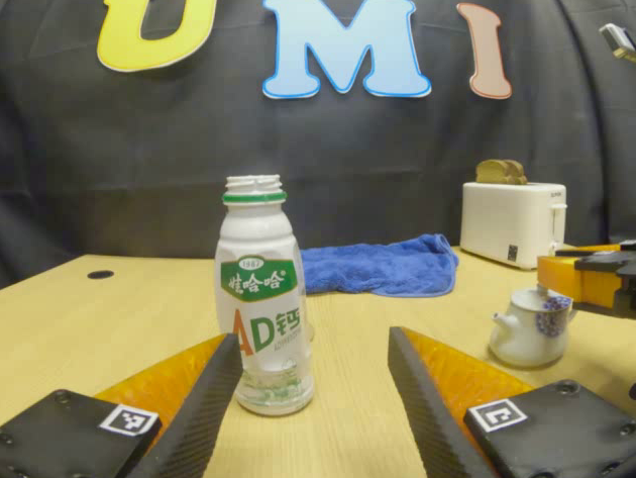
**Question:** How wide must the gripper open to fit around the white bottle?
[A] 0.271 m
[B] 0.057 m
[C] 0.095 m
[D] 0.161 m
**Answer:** [B]

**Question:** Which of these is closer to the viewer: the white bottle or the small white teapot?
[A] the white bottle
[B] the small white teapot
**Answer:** [A]

